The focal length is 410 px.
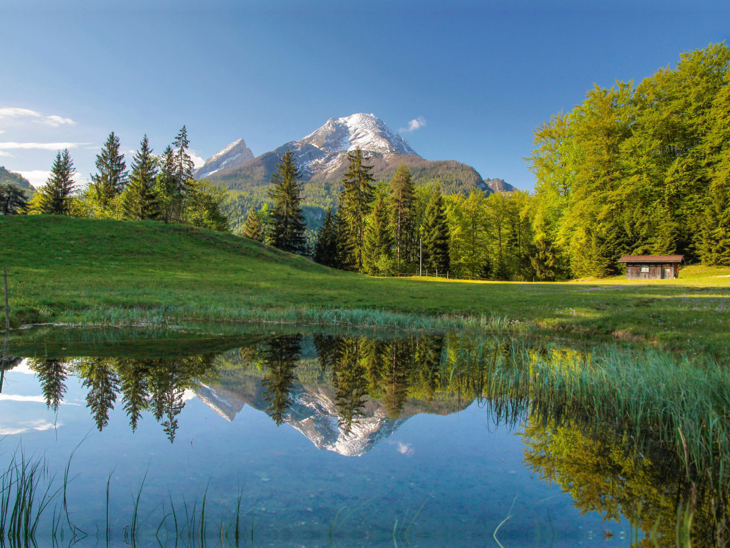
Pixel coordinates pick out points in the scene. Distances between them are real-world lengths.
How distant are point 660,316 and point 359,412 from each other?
553 inches

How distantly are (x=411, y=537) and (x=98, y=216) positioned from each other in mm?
77154

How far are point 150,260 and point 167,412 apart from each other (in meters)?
31.5

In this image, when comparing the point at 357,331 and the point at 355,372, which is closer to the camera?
the point at 355,372

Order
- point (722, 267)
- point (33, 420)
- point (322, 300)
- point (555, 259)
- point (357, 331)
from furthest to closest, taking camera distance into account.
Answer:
point (555, 259) > point (722, 267) > point (322, 300) > point (357, 331) > point (33, 420)

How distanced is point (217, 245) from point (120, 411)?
39708 millimetres

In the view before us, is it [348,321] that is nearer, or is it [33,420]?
[33,420]

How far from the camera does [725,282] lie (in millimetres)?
31216

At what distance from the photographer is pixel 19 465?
4494mm

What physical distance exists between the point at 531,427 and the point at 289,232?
60.5 metres

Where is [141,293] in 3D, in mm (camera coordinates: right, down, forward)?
(-11482, 1008, 20719)

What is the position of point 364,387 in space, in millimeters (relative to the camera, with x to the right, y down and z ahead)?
(-15, 2357, 8496)

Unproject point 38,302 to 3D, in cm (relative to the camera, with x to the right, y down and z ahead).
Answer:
(-1333, 118, 1630)

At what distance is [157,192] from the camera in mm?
59978

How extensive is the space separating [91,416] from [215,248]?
38.7 metres

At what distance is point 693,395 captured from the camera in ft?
19.1

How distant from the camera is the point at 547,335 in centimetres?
1496

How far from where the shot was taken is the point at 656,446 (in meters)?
5.58

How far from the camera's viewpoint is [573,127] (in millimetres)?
48461

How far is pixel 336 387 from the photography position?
846 cm

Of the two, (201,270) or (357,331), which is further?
(201,270)

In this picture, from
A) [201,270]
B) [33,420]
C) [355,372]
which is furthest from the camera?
[201,270]

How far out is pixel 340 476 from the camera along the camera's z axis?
469 cm
